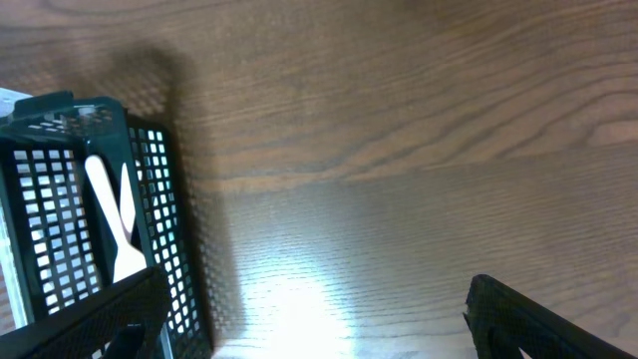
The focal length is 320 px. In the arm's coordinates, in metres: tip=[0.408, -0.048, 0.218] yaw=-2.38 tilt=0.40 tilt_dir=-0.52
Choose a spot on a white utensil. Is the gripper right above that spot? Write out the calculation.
White utensil: at (130, 258)
Where the gripper would land: (345, 202)
Offset right in the picture ≈ -0.223 m
Offset up in the picture ≈ -0.060 m
Picture right, in the arm's axes = (cos(yaw), sin(yaw)) = (cos(-2.38), sin(-2.38)) = (-0.724, -0.690)
Picture up, in the arm's axes = (-sin(yaw), cos(yaw)) = (0.690, -0.724)
Move = offset right * picture right + offset up * picture up = -0.223 * (-0.724, -0.690) + (-0.060) * (0.690, -0.724) = (0.120, 0.197) m
Target = tip + move = (0.408, -0.048) + (0.120, 0.197) = (0.528, 0.149) m
Distance to move = sqrt(0.120^2 + 0.197^2) = 0.231 m
Lined up (within 0.02 m)? 0.231 >= 0.02, so no
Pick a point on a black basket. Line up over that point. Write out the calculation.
Black basket: at (58, 129)
Where the gripper would land: (345, 202)
Offset right in the picture ≈ -0.264 m
Offset up in the picture ≈ 0.071 m
Picture right, in the arm's axes = (cos(yaw), sin(yaw)) = (cos(-2.38), sin(-2.38)) = (-0.724, -0.690)
Picture up, in the arm's axes = (-sin(yaw), cos(yaw)) = (0.690, -0.724)
Move = offset right * picture right + offset up * picture up = -0.264 * (-0.724, -0.690) + 0.071 * (0.690, -0.724) = (0.240, 0.131) m
Target = tip + move = (0.408, -0.048) + (0.240, 0.131) = (0.648, 0.083) m
Distance to move = sqrt(0.240^2 + 0.131^2) = 0.273 m
Lined up to begin with (within 0.02 m)? 0.273 >= 0.02, so no
